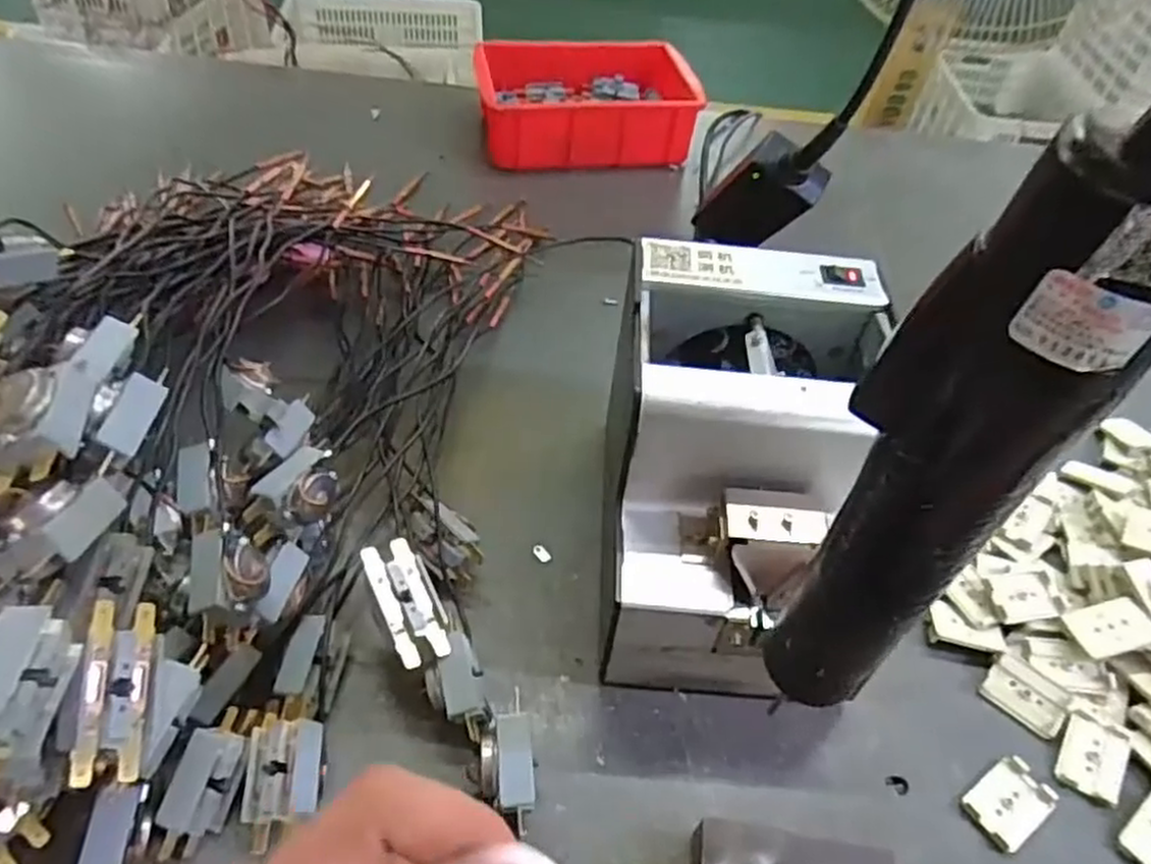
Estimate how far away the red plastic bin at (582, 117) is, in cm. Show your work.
Edge pixels: (479, 106), (705, 106)
Actual span ≈ 22.0 cm
Span in the image = 705 − 479 = 226 px
Focal length ≈ 760 px
Depth = focal length × actual span / span in the image = 760 × 22.0 / 226 = 74.0 cm
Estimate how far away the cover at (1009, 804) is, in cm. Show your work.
Edge pixels: (990, 839), (1046, 783)
Actual span ≈ 3.7 cm
Span in the image = √((1046 − 990)² + (839 − 783)²) = 79 px
Depth = focal length × actual span / span in the image = 760 × 3.7 / 79 = 35.6 cm
